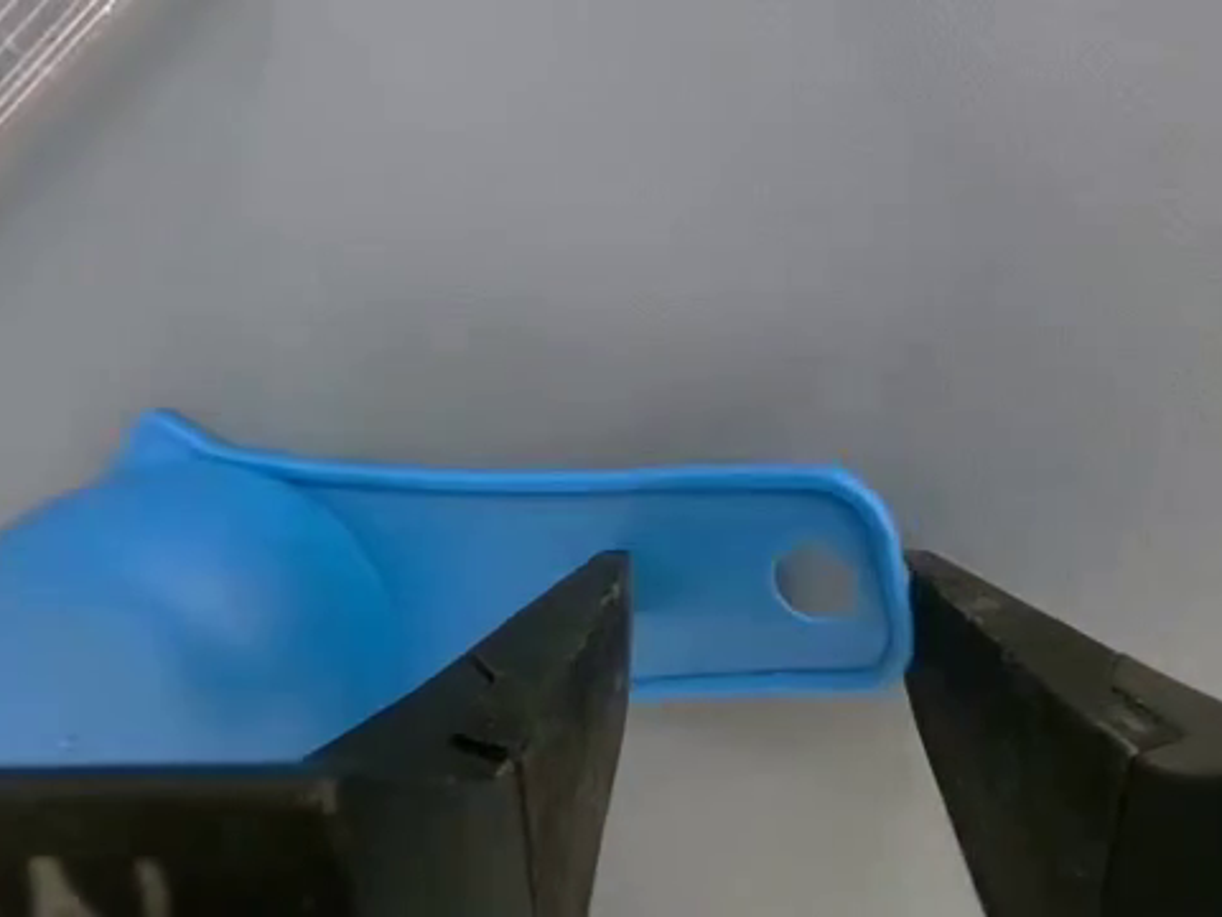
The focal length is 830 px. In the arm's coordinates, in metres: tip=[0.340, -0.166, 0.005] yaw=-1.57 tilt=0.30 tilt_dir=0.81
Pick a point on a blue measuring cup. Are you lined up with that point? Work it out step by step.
Blue measuring cup: at (176, 612)
Going straight down, the gripper lands at: (791, 585)
Gap right in the picture ≈ -0.077 m
Gap up in the picture ≈ -0.002 m
Picture right, in the arm's axes = (cos(yaw), sin(yaw)) = (cos(-1.57), sin(-1.57)) = (0.001, -1.000)
Picture up, in the arm's axes = (-sin(yaw), cos(yaw)) = (1.000, 0.001)
Move = gap right × picture right + gap up × picture up = -0.077 × (0.001, -1.000) + (-0.002) × (1.000, 0.001) = (-0.002, 0.077) m
New position = tip + move = (0.340, -0.166) + (-0.002, 0.077) = (0.338, -0.089) m
Distance to move = √((-0.002)² + 0.077²) = 0.077 m
Lined up (within 0.02 m)? 0.077 ≥ 0.02, so no
